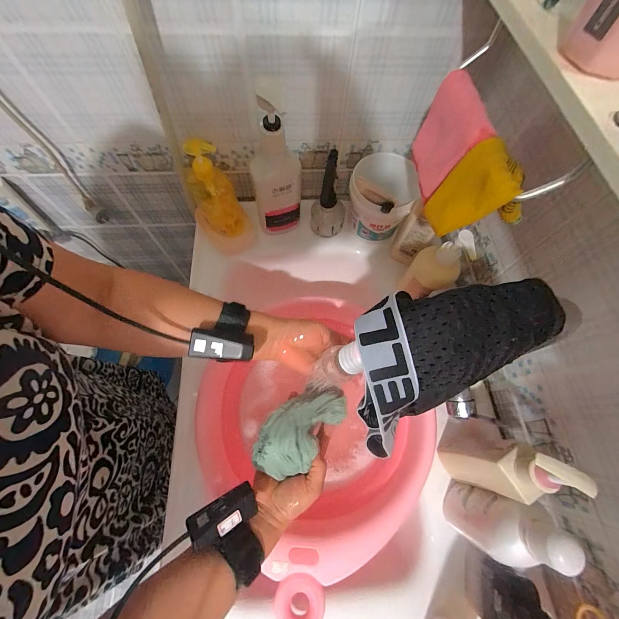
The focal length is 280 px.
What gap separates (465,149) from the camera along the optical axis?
282 millimetres

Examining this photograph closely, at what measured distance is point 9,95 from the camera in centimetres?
40.9

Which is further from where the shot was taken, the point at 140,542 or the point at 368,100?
the point at 140,542

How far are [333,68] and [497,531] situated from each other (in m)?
0.622

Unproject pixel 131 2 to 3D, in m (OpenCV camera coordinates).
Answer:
(-0.210, -0.362, 0.328)

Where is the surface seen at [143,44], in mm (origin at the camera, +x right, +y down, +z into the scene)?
(-218, -349, 365)

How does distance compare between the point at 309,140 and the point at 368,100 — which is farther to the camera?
the point at 309,140

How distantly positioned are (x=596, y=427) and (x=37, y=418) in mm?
508

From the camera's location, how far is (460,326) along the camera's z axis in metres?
0.176

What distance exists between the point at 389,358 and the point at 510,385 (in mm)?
315

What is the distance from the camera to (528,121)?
1.116 ft

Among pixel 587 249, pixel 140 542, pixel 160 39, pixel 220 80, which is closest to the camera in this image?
pixel 587 249

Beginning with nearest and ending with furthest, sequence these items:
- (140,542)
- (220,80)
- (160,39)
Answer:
(160,39) → (220,80) → (140,542)

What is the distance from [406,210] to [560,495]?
43.9cm

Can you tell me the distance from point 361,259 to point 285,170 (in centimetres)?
24.5

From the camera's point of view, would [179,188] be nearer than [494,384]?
No

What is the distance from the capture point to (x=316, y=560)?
356 mm

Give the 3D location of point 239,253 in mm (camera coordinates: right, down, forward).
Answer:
(-147, -117, 582)

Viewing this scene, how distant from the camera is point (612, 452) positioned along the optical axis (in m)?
0.272

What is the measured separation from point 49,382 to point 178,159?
45.2 cm

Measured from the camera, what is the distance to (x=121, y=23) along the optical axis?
0.343m

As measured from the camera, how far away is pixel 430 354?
7.33 inches

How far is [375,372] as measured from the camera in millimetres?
197
